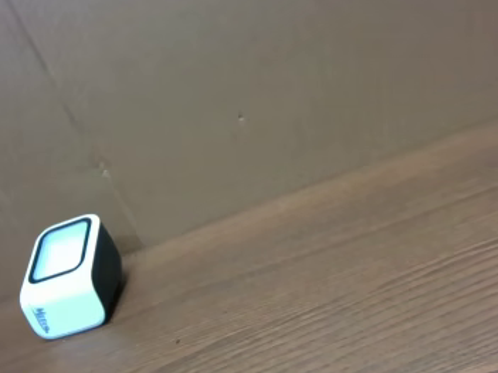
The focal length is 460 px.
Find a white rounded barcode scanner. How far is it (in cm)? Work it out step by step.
Pixel: (75, 280)
Opposite edges: (21, 293), (120, 260)
Size in the image = √((120 - 21)² + (293 - 260)²) = 104 px
Actual size ≈ 11.5 cm
Depth = focal length · actual size / size in the image = 460 · 11.5 / 104 = 50.9 cm
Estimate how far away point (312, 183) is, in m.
0.641
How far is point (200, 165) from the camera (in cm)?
61.4
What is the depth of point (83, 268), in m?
0.499
